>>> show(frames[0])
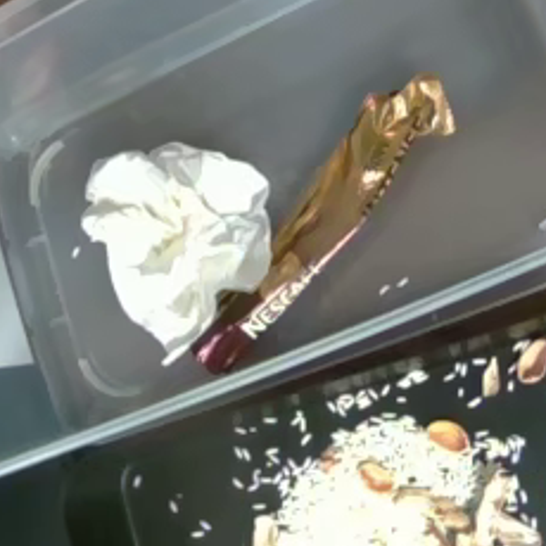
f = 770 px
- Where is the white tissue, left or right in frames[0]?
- left
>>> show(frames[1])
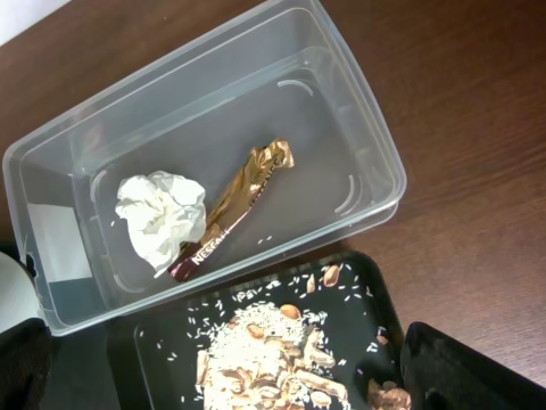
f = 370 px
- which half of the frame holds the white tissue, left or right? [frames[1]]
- left
